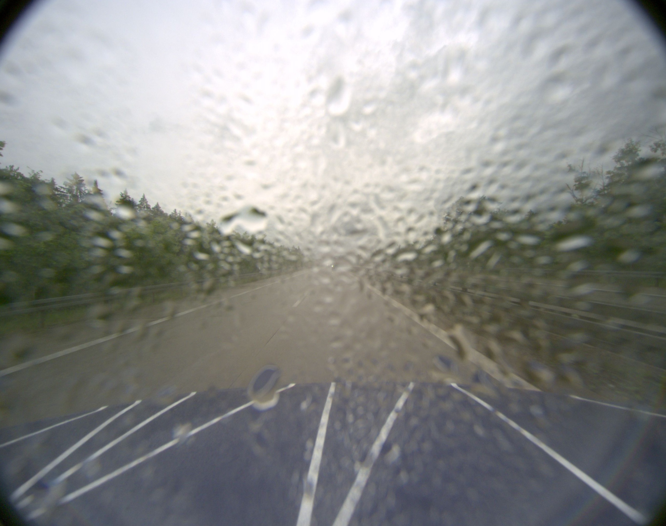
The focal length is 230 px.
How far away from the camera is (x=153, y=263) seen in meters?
14.1

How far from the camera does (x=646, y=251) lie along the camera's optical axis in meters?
14.5

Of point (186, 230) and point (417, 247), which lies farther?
point (186, 230)

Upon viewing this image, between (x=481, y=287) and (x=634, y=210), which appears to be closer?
(x=481, y=287)

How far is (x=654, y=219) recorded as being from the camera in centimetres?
1408

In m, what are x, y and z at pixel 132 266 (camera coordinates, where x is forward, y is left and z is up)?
(13.49, 11.67, -0.04)

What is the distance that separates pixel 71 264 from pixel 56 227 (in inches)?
67.3

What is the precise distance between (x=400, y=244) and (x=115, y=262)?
64.4m

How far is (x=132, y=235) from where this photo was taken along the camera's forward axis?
12.9 m

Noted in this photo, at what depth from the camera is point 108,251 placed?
1122 centimetres

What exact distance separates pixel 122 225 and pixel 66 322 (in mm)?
6672

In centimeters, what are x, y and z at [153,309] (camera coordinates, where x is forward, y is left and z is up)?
(965, 748, -182)

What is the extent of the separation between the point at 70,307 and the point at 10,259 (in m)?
2.16

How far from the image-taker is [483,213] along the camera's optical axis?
66793 millimetres

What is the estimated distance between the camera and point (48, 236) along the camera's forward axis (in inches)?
364

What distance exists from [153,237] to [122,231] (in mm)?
1764

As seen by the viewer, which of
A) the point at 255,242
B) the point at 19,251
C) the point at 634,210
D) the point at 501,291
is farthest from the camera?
the point at 634,210

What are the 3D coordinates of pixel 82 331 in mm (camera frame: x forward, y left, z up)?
(6500, 7003, -1821)

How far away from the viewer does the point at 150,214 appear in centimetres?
5146

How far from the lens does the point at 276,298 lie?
1156 centimetres

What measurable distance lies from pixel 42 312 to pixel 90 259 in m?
6.54

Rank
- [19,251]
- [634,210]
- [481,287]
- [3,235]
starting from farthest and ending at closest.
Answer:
[634,210]
[481,287]
[3,235]
[19,251]

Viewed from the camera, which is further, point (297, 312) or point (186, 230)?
point (186, 230)
